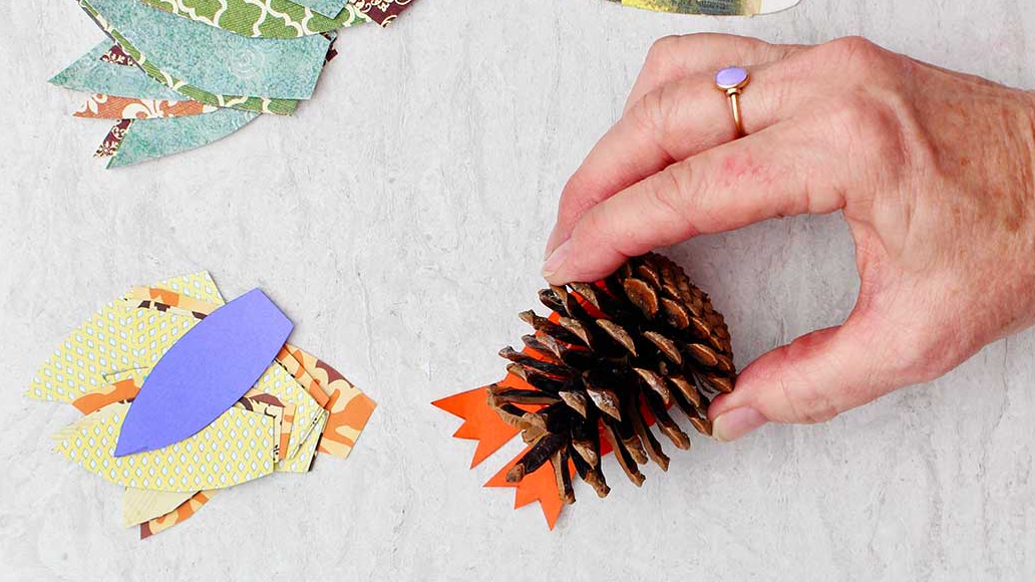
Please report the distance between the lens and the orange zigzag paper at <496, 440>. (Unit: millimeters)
501
